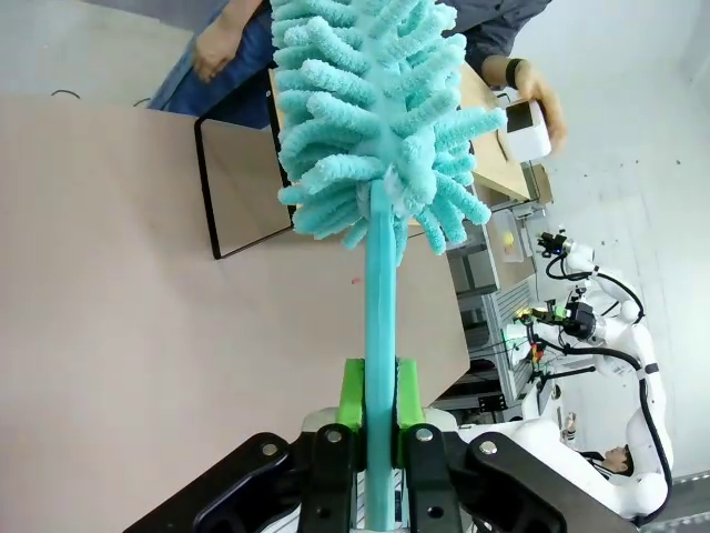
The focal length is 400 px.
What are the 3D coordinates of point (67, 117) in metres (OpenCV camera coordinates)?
(-0.344, -0.186, 0.369)

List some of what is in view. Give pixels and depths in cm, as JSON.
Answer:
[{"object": "teal fluffy duster", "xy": [371, 122], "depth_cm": 12.0}]

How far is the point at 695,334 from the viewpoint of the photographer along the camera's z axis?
100.22 inches

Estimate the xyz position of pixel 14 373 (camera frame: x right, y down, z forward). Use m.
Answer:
(-0.330, 0.098, 0.281)

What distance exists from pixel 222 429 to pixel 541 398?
7.310 feet

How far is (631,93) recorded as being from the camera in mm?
2619

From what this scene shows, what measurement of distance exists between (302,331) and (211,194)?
0.829ft

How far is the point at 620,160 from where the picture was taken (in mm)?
2819

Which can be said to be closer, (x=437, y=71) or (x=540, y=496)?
(x=540, y=496)

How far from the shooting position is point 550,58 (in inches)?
97.61

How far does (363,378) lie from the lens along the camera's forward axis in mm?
127

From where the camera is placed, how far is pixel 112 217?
16.11 inches

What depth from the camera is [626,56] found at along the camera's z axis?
228.2 centimetres

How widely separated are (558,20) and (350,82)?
279.4 centimetres

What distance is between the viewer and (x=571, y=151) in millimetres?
3072

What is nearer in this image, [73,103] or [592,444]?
[73,103]

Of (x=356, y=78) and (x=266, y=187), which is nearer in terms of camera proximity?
(x=356, y=78)

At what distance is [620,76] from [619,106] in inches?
10.74
